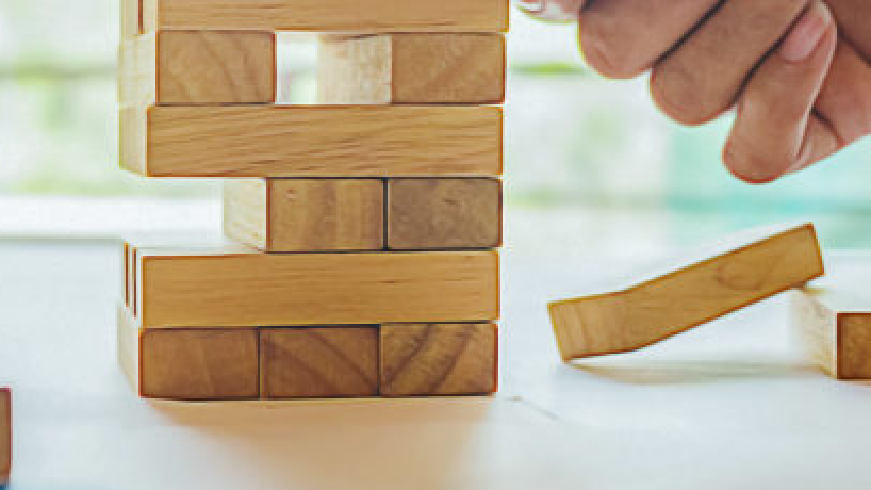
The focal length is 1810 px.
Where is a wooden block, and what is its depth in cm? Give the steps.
Position in the image: (309, 139)
Edge pixels: (120, 139), (499, 139)
Size in pixels = 499 - 120 = 379 px
Physical size ≈ 7.5 cm
Depth = focal length * physical size / size in pixels = 1810 * 7.5 / 379 = 35.8 cm
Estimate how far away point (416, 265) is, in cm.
36.2
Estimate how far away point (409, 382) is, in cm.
36.1
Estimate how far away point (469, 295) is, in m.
0.363
